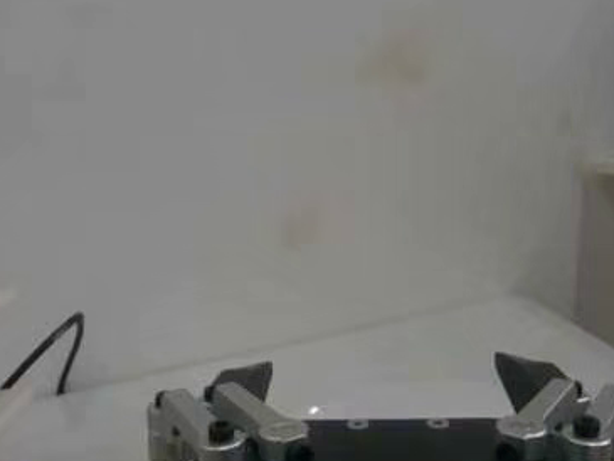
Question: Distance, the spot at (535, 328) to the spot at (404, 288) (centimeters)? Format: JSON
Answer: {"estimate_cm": 17.3}

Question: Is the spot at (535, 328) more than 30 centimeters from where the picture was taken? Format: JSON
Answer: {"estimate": true}

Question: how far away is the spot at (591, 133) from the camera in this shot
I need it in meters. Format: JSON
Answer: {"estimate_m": 0.688}

